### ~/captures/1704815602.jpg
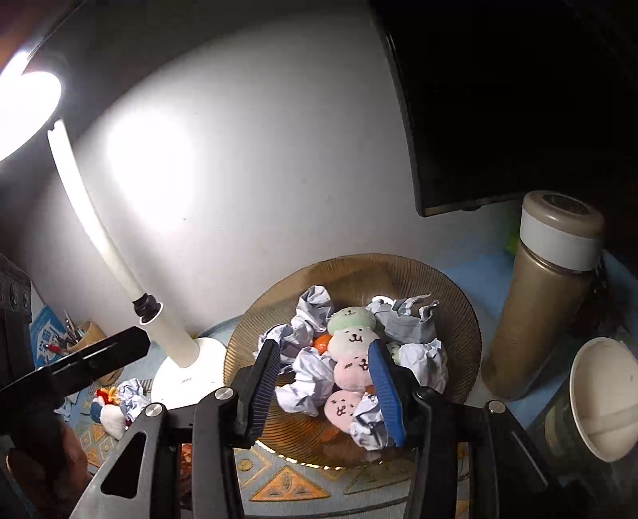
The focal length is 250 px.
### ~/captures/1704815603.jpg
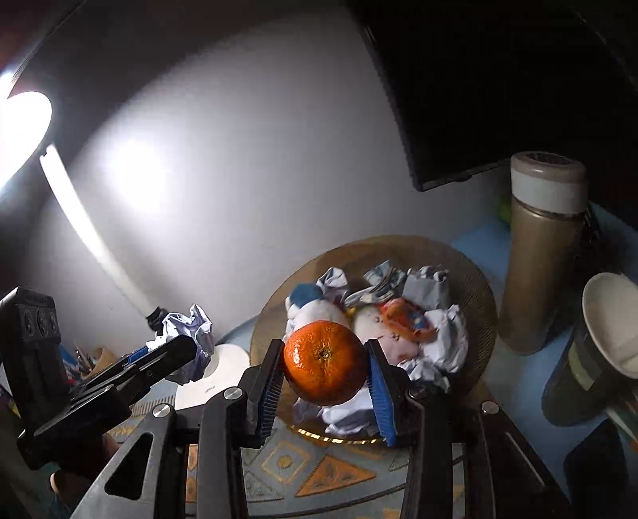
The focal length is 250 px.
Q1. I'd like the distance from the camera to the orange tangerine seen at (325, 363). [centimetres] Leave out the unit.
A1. 9.8

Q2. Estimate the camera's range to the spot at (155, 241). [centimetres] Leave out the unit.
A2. 29.0

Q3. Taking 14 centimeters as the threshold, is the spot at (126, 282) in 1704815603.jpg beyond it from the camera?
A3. yes

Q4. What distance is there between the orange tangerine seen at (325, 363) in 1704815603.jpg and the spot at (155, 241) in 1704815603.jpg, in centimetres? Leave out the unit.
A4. 32.1

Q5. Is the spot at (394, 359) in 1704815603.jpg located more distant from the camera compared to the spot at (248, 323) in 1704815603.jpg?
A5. no

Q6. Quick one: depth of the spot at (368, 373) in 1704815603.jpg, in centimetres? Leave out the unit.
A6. 10.4

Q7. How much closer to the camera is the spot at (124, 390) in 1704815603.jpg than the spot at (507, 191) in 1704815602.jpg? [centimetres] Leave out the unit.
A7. 8.1

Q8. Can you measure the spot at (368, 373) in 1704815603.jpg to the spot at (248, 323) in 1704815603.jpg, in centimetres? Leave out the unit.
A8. 32.7

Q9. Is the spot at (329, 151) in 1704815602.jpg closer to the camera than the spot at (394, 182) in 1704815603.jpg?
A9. yes

